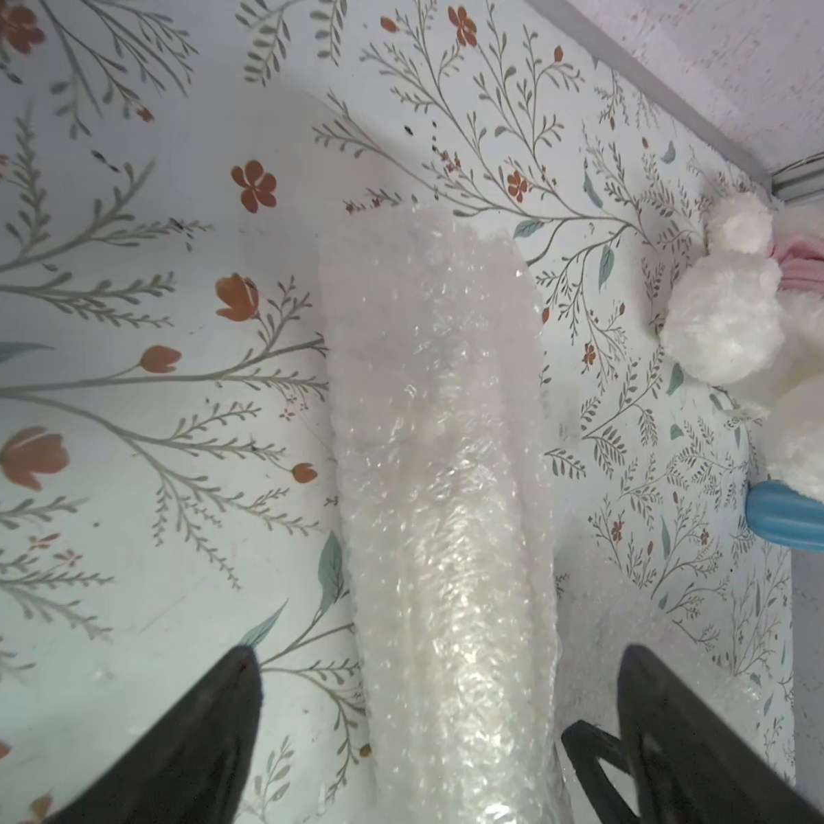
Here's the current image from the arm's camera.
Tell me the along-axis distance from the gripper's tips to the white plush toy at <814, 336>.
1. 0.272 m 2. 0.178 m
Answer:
1.
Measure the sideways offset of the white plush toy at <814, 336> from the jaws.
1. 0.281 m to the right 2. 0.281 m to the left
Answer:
1.
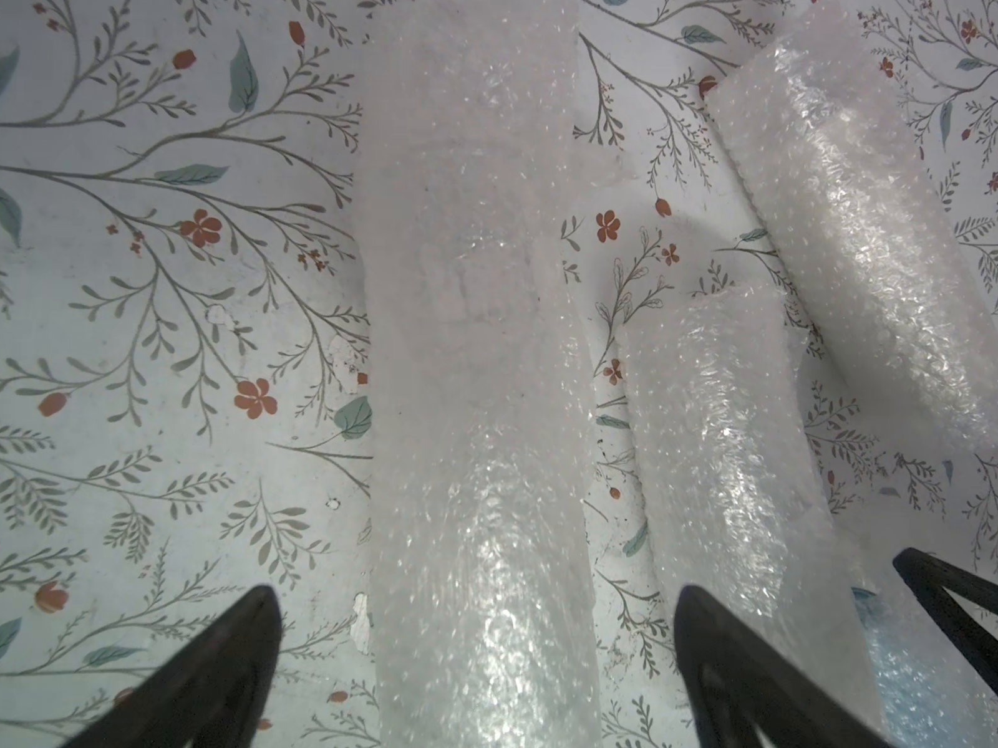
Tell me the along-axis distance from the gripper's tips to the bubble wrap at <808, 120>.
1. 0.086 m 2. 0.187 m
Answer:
2.
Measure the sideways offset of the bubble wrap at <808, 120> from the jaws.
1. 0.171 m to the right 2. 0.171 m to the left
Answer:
1.
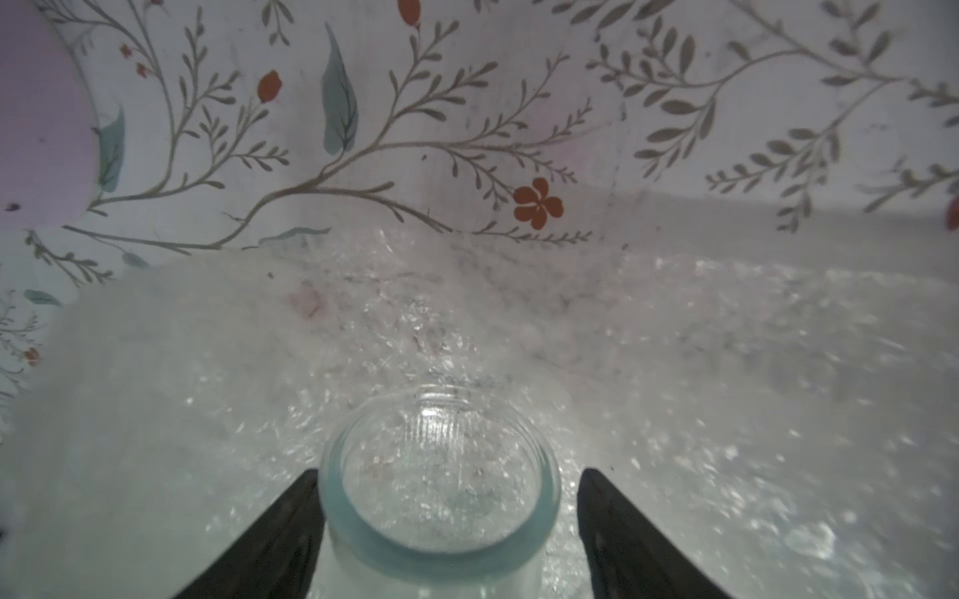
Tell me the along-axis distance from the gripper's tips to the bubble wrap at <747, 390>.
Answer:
0.019 m.
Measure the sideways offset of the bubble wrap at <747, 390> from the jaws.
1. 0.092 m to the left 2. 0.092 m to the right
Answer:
2.
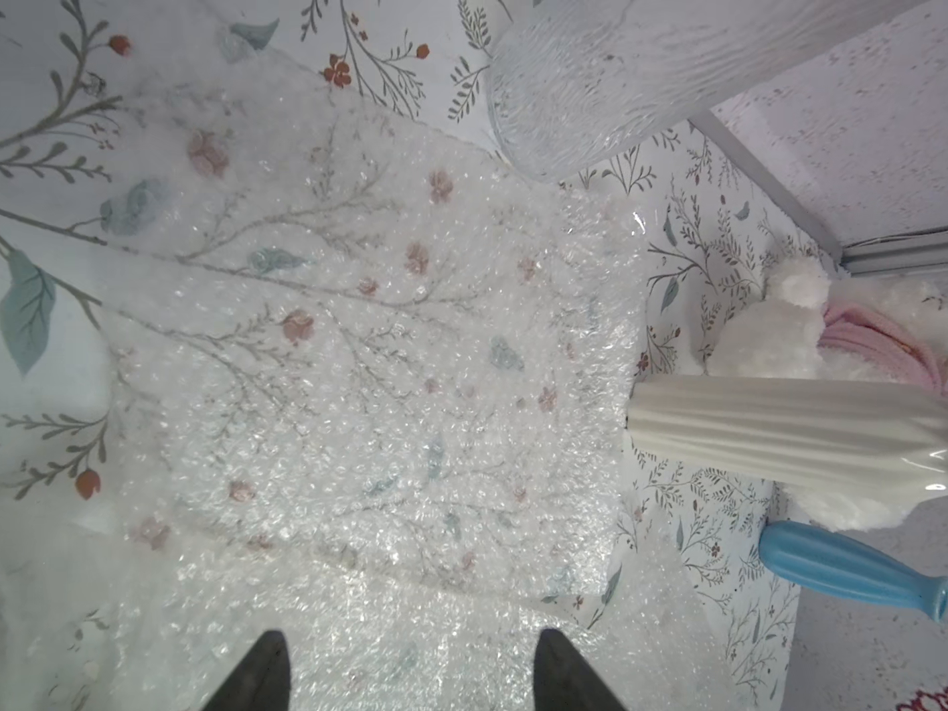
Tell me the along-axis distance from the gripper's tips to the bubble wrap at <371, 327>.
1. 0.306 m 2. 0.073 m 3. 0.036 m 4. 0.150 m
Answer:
4.
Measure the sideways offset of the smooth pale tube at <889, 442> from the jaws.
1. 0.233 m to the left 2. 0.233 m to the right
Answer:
2.
